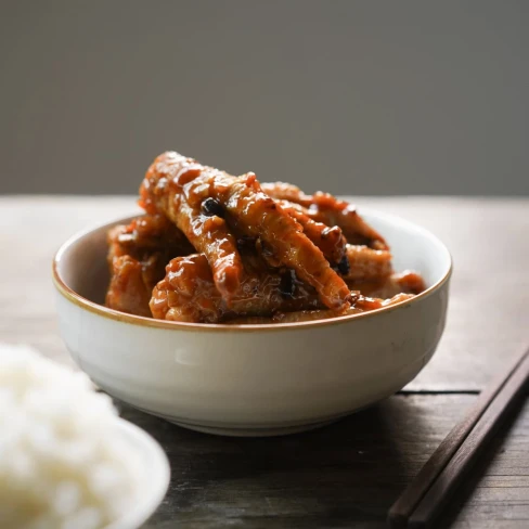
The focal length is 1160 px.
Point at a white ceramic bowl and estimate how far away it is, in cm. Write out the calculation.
Location: (252, 352)
Edges: (69, 349), (437, 343)
Size in pixels = √((437 - 69)² + (349 - 343)²) = 368 px
True size ≈ 13.3 cm
Distance from the camera = focal length · true size / size in pixels = 1160 · 13.3 / 368 = 41.9 cm
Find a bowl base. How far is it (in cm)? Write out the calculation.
Location: (254, 430)
Edges: (167, 420), (340, 417)
Size in pixels = √((340 - 167)² + (420 - 417)²) = 173 px
True size ≈ 6.6 cm
Distance from the camera = focal length · true size / size in pixels = 1160 · 6.6 / 173 = 44.3 cm
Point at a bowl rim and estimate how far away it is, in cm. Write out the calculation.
Location: (237, 327)
Edges: (62, 295), (449, 279)
Size in pixels = √((449 - 62)² + (295 - 279)²) = 387 px
True size ≈ 14.4 cm
Distance from the camera = focal length · true size / size in pixels = 1160 · 14.4 / 387 = 43.2 cm
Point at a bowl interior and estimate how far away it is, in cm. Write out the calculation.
Location: (398, 234)
Edges: (56, 263), (443, 247)
Size in pixels = √((443 - 56)² + (263 - 247)²) = 387 px
True size ≈ 17.2 cm
Distance from the camera = focal length · true size / size in pixels = 1160 · 17.2 / 387 = 51.6 cm
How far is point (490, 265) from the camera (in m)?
0.67
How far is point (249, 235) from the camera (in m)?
0.45
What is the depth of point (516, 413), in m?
0.47
